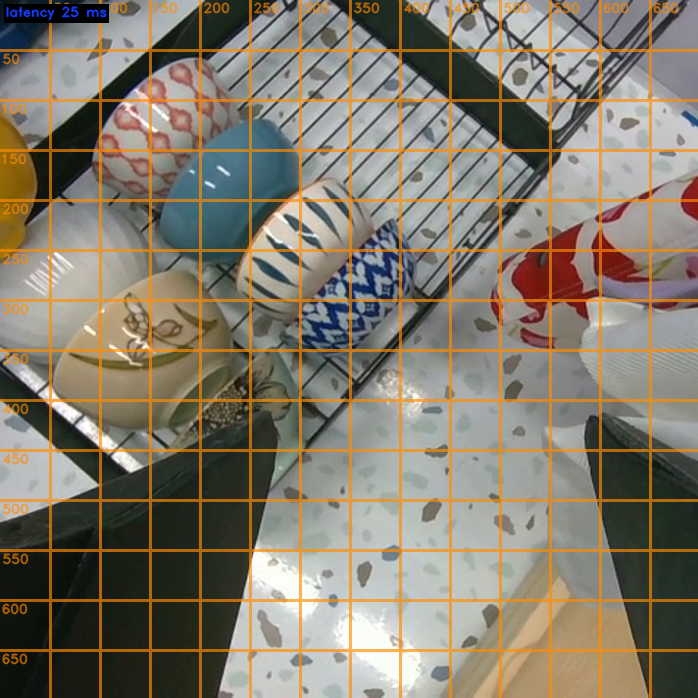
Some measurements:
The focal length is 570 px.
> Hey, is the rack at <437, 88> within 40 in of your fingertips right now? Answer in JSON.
{"result": true}
